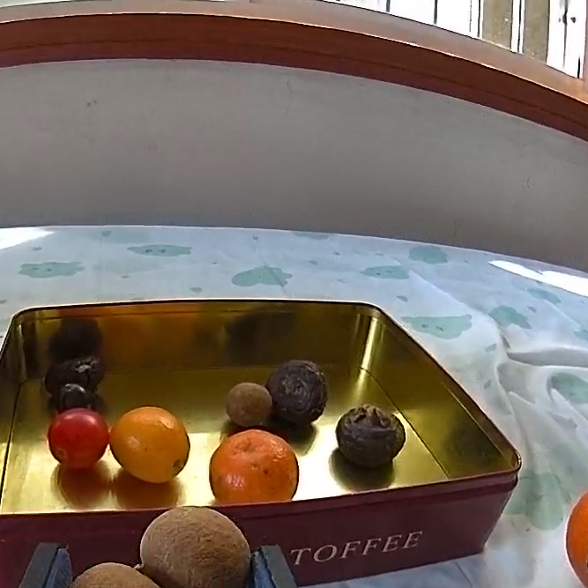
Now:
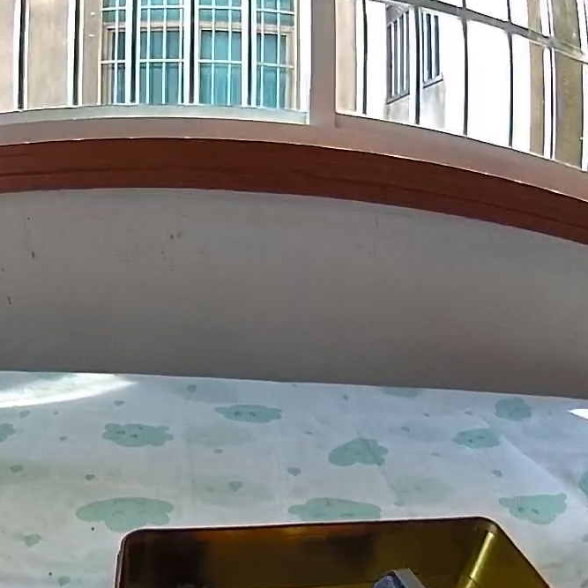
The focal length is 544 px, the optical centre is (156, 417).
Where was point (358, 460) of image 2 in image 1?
[260, 282]
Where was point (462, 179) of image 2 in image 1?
[379, 47]
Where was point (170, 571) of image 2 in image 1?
[62, 350]
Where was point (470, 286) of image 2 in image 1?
[385, 145]
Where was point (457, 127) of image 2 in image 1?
[379, 5]
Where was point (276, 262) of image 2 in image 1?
[190, 123]
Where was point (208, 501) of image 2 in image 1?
hidden
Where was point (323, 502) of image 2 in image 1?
hidden
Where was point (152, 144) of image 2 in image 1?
[68, 21]
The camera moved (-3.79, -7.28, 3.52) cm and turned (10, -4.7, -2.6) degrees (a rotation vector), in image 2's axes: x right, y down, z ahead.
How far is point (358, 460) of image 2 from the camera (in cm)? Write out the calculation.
In image 1: (260, 282)
Lens distortion: too large to triangulate
Estimated depth ≈ 46.5 cm
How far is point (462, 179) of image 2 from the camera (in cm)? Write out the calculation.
In image 1: (379, 47)
Lens distortion: too large to triangulate
Estimated depth ≈ 58.9 cm
